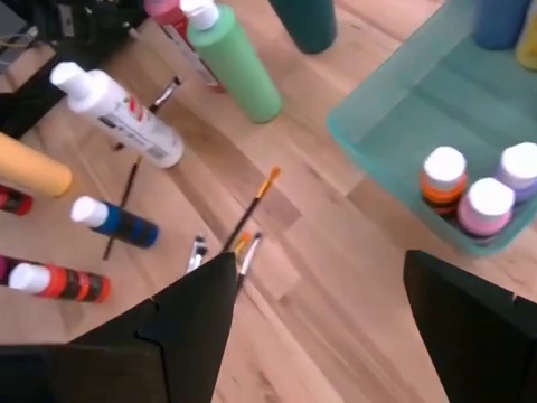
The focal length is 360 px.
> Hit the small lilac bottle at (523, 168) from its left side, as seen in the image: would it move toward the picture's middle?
No.
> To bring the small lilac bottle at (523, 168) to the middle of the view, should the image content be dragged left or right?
Left.
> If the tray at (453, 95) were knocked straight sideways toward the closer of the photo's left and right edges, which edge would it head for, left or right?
Right.
